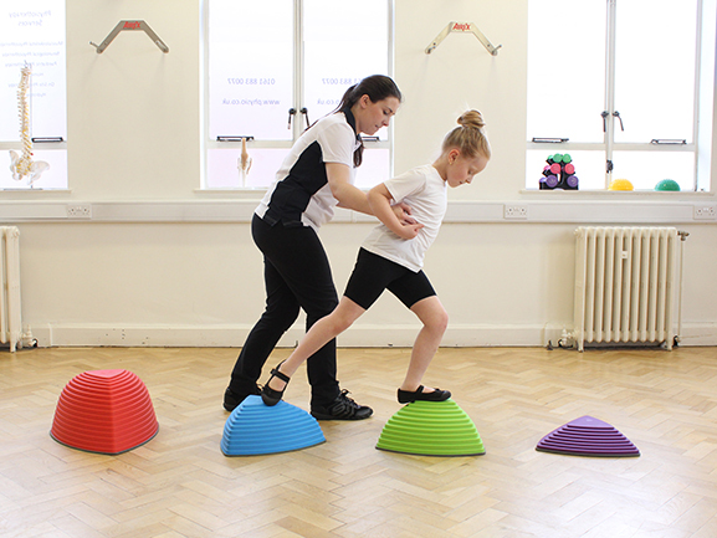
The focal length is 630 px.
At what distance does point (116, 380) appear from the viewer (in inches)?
86.7

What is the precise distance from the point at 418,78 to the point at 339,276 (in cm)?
134

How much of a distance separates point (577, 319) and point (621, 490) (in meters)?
2.26

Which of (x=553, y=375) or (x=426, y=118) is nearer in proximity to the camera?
(x=553, y=375)

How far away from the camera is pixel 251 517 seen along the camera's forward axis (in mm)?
1631

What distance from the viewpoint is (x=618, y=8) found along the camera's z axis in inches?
166

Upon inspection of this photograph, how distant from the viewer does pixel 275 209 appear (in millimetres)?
2255

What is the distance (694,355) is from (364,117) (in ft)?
9.05

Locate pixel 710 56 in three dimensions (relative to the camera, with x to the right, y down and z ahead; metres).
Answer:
(2.31, -1.39, 4.18)

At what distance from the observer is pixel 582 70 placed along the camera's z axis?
423 centimetres

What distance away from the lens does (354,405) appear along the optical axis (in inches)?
99.3

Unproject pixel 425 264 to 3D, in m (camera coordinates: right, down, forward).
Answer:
(0.43, -0.03, 4.01)

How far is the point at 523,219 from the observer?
4.01 metres

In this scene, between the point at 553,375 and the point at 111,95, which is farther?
the point at 111,95

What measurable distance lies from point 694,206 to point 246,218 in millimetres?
2858

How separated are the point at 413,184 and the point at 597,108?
2.66 meters

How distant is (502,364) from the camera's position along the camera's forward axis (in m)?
3.52

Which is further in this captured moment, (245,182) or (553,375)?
(245,182)

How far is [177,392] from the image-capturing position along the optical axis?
9.50 feet

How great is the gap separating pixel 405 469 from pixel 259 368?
81 centimetres

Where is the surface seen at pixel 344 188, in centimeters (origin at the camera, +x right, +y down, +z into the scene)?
(-5, -28, 217)
